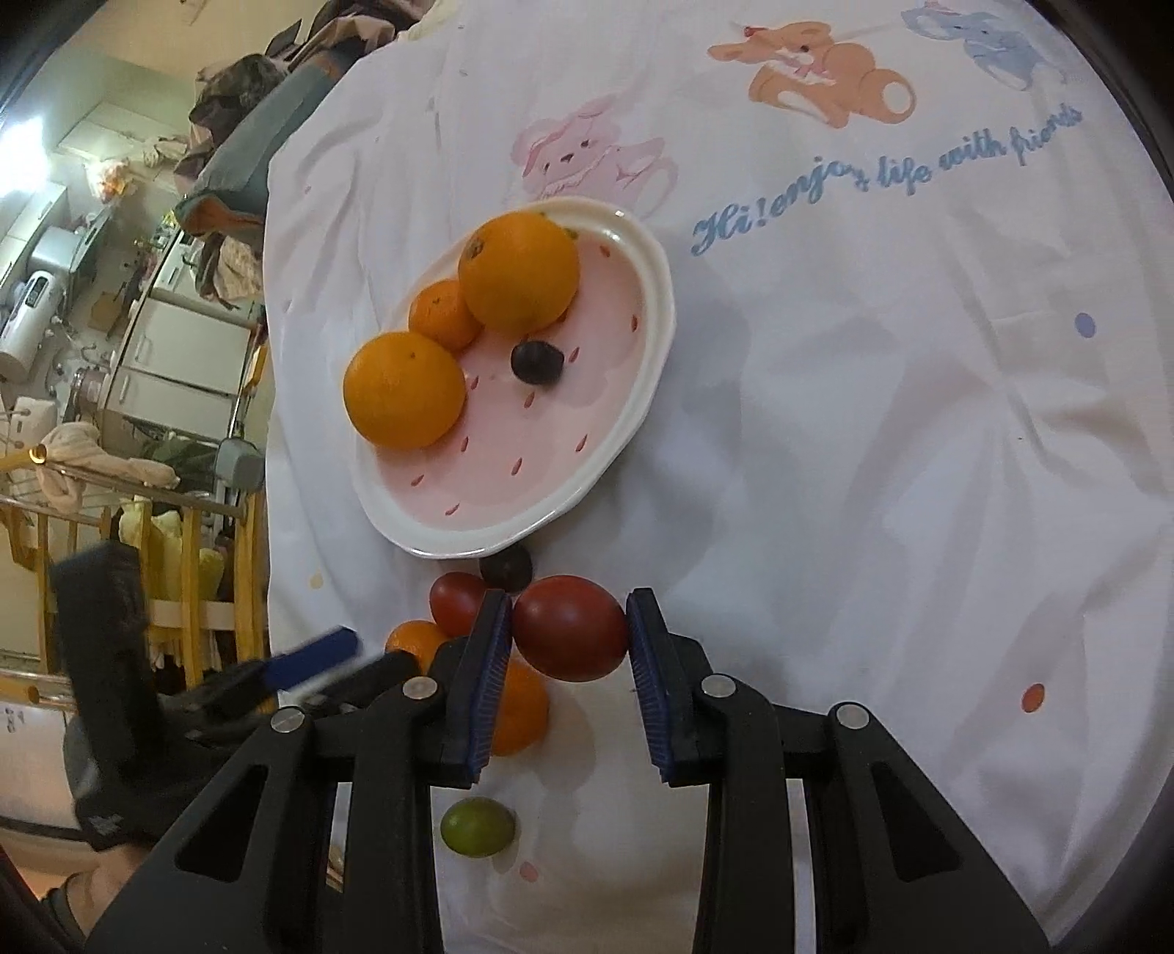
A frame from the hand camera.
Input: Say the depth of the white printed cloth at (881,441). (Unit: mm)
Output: 116 millimetres
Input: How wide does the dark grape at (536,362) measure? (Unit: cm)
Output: 2.5 centimetres
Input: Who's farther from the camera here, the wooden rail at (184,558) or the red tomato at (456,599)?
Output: the wooden rail
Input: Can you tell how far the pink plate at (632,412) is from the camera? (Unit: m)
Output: 0.158 metres
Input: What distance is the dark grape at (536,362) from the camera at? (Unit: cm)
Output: 19.7 centimetres
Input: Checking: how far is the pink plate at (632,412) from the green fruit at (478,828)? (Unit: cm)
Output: 18.5 centimetres
